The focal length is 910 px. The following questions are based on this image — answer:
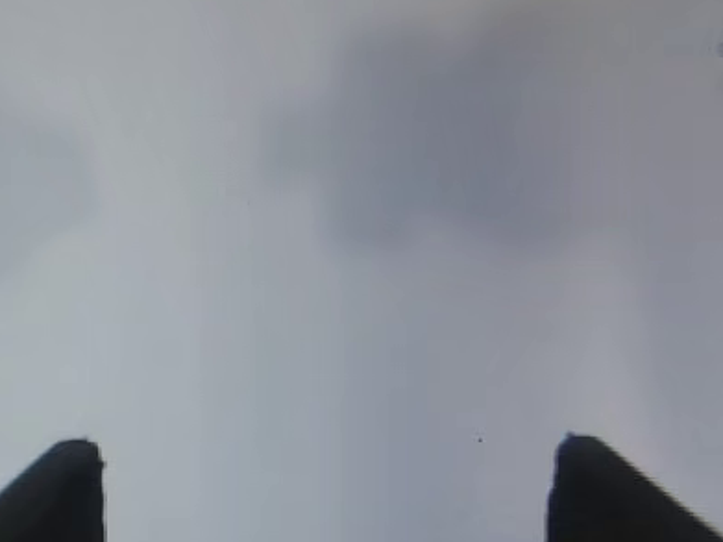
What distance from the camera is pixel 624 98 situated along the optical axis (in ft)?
0.949

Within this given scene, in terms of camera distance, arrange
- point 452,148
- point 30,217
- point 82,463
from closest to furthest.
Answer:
1. point 82,463
2. point 30,217
3. point 452,148

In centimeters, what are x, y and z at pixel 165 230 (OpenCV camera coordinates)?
(-5.8, -1.2, 26.4)

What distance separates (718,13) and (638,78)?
33 mm

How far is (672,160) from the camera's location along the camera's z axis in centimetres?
29.3

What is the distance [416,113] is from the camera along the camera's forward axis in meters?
0.277

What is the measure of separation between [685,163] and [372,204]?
0.101 metres

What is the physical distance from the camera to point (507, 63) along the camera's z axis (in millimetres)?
282

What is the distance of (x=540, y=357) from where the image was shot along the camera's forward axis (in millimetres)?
287

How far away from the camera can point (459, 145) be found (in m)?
0.280

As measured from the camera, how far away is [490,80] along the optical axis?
0.281 metres

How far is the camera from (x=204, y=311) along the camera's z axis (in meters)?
0.267

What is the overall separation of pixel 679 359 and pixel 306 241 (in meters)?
0.125

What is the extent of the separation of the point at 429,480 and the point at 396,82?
12.2 centimetres

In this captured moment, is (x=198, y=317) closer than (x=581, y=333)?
Yes

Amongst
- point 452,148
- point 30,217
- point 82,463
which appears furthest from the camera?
point 452,148

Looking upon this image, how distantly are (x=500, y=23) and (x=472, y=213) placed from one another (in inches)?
2.31

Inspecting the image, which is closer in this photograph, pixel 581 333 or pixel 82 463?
pixel 82 463

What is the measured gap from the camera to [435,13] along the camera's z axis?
277 millimetres

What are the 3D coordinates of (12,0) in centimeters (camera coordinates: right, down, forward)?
(-9.9, -7.7, 25.4)

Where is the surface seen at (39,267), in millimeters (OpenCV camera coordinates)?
(-93, -1, 258)

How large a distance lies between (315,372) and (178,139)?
0.264 ft

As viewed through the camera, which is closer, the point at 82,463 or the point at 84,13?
the point at 82,463
